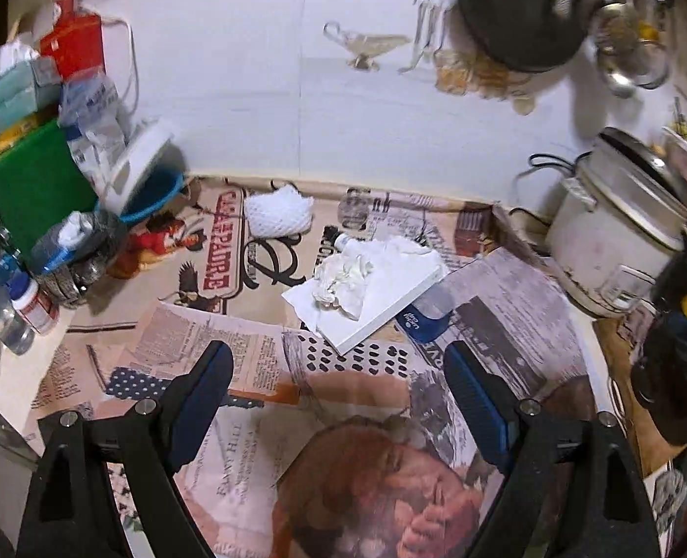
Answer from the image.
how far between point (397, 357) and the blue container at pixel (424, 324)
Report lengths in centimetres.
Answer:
Approx. 4.9 cm.
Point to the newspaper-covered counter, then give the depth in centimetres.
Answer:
(259, 420), 27.5 cm
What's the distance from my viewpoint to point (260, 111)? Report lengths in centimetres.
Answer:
Approx. 43.5 cm.
